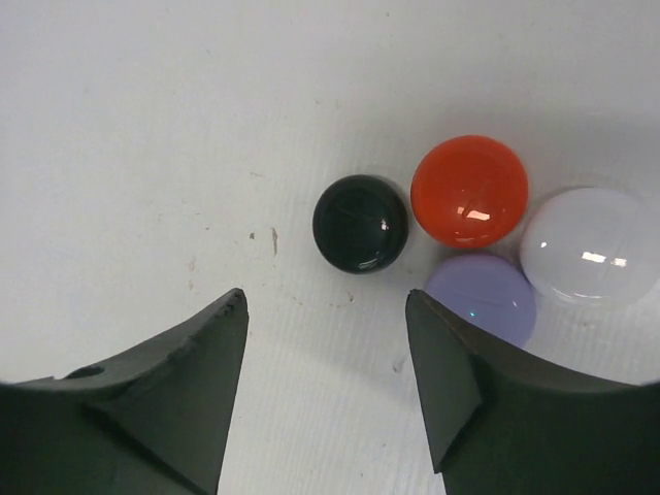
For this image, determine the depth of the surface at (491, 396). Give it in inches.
2.9 inches.
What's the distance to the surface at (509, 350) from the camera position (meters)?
0.092 meters.
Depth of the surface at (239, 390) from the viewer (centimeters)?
25.6 centimeters.
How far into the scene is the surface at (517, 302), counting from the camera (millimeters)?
165 millimeters.
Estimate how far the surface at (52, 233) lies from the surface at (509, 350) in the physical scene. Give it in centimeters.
36.8 centimeters.
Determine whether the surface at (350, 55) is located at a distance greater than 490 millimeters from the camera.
No.
